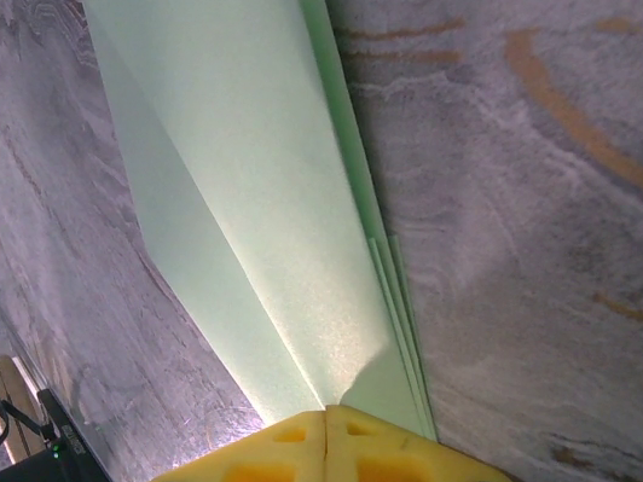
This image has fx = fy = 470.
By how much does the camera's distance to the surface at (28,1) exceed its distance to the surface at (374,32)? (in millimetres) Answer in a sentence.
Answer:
Depth difference is 110 mm.
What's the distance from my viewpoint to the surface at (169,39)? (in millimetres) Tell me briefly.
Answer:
Around 98 mm.
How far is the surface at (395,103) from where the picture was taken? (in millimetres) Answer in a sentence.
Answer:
It's about 65 mm away.
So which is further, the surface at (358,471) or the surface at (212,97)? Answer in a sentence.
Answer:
The surface at (212,97), it's more distant.
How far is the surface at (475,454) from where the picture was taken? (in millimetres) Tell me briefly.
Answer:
Approximately 69 mm.
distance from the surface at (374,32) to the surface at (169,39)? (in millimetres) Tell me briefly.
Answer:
Roughly 53 mm in a straight line.
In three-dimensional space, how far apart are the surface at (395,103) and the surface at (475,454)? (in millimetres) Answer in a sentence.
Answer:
My estimate is 53 mm.
